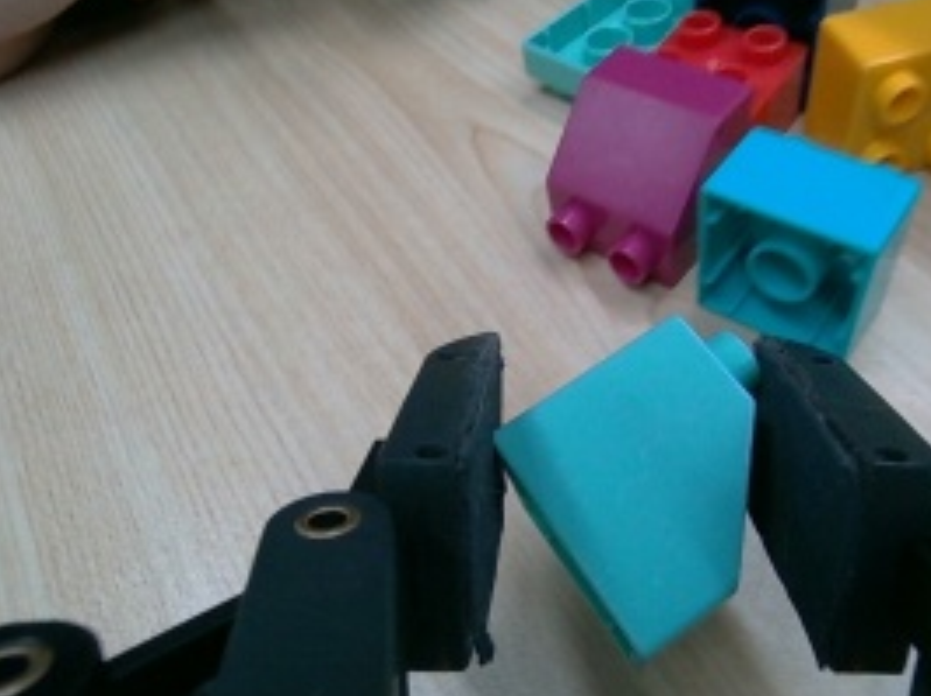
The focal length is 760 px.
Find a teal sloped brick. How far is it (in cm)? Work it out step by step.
Position in the image: (638, 470)
Endpoints: (597, 364), (738, 576)
Span in pixels = sqrt((738 - 597)^2 + (576 - 364)^2) = 255 px
Real span: about 3.0 cm
Distance from the camera = focal length * real span / span in pixels = 760 * 3.0 / 255 = 8.9 cm
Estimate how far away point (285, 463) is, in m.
0.145
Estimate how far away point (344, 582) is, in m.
0.062
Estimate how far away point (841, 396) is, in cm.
8.4
